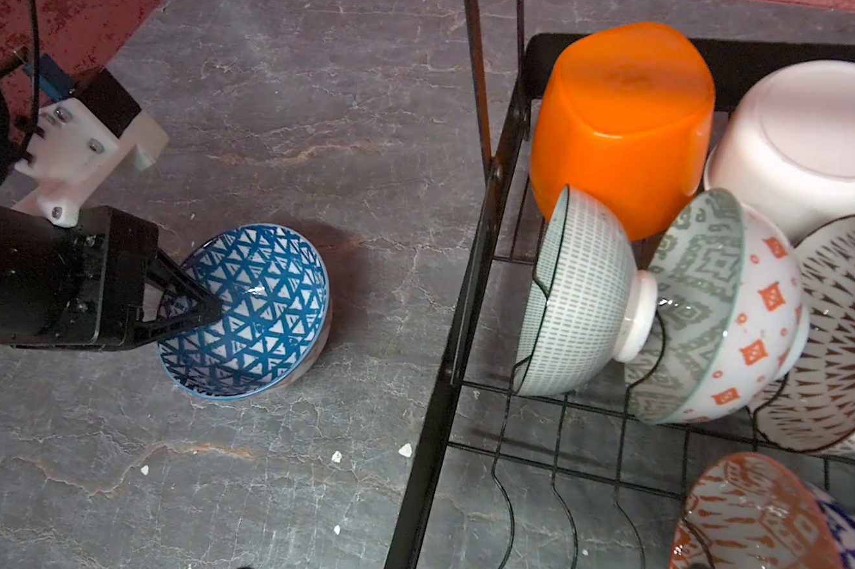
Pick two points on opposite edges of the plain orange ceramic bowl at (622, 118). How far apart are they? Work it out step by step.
True size: about 10.0 cm
Edges: (541, 105), (707, 148)
Size in the image = sqrt((707 - 541)^2 + (148 - 105)^2) = 171 px
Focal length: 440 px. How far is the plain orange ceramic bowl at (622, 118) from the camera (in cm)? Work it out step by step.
Depth = focal length * true size / size in the image = 440 * 10.0 / 171 = 25.7 cm
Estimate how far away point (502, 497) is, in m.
0.27
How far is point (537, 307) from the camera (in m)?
0.20
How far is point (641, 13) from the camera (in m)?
0.41
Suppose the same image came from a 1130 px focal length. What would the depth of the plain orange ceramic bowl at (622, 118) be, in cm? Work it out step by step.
Depth = focal length * true size / size in the image = 1130 * 10.0 / 171 = 66.1 cm
